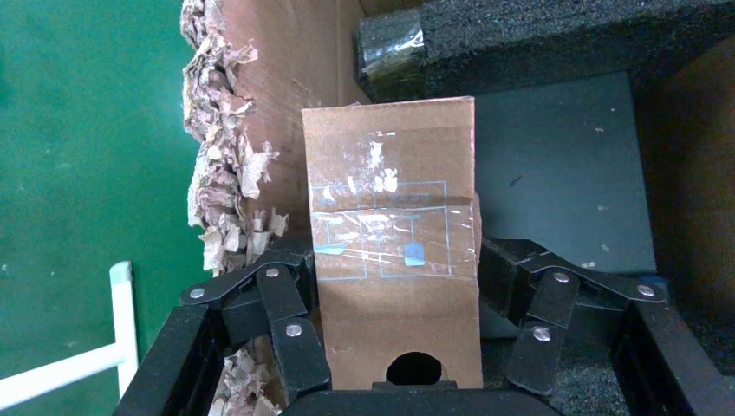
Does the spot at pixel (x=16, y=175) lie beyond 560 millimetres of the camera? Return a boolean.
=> false
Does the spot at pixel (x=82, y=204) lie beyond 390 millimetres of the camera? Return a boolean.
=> false
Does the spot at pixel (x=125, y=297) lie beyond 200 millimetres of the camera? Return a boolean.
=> true
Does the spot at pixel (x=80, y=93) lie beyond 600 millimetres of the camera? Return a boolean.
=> false
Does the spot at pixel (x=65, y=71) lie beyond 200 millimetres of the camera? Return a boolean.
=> true
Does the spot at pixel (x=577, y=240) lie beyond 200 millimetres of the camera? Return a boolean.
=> true
